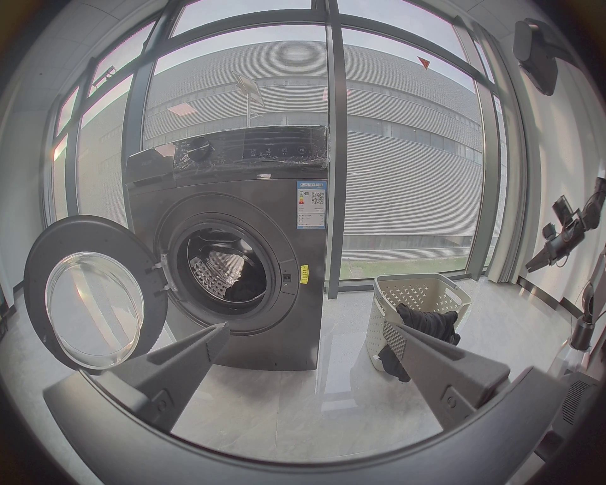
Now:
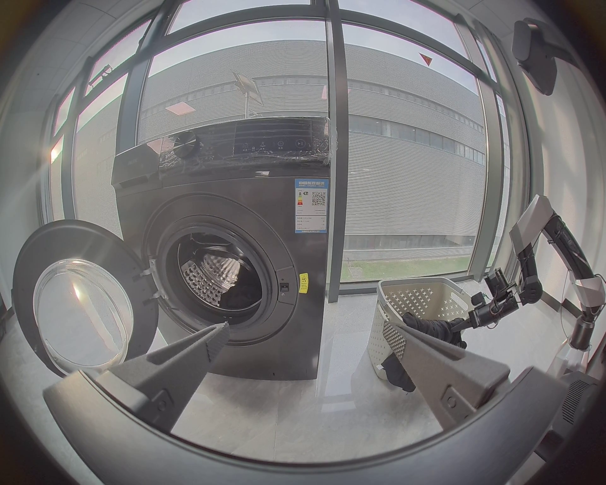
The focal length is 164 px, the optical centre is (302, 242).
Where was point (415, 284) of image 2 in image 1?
[410, 280]
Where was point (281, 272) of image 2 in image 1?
[284, 264]
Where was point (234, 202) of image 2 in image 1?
[243, 201]
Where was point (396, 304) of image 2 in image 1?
[393, 299]
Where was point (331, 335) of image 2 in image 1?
[330, 329]
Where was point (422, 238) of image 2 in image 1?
[419, 237]
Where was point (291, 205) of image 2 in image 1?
[293, 204]
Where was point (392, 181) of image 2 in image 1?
[389, 181]
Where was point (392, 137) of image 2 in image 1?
[393, 138]
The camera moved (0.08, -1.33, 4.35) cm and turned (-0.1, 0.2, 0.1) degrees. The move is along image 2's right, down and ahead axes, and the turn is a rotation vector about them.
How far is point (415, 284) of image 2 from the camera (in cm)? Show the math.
In image 1: (410, 280)
Lens distortion: too large to triangulate
Depth by eye ≈ 61.7 cm
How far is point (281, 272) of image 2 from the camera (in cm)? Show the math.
In image 1: (284, 264)
Lens distortion: small
Corrected for the turn = (284, 264) rotated by (0.1, -0.2, -0.1) degrees = (283, 264)
Disparity in y = 264 - 272 = -8 px, too small to triangulate
Depth by eye ≈ 37.7 cm
